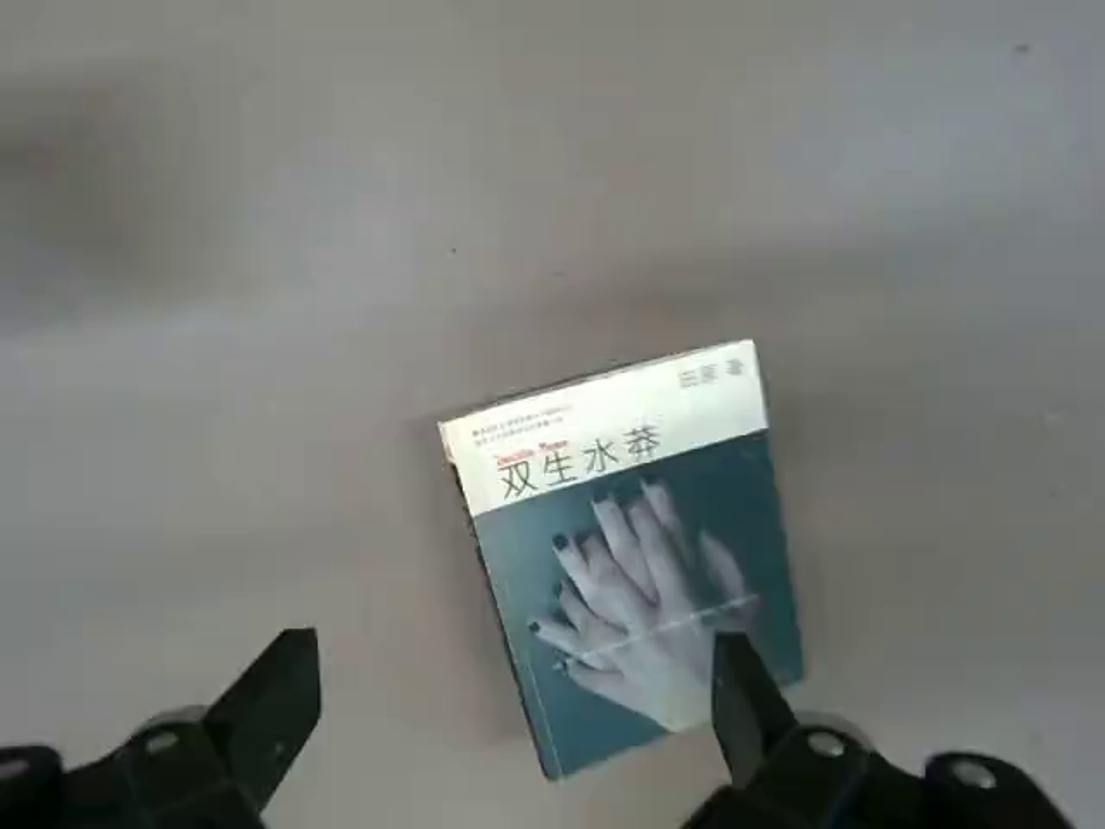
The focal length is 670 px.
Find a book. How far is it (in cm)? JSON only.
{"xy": [618, 493], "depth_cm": 35.1}
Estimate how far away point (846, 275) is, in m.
0.351
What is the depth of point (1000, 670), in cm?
40.9
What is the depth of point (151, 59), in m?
0.318
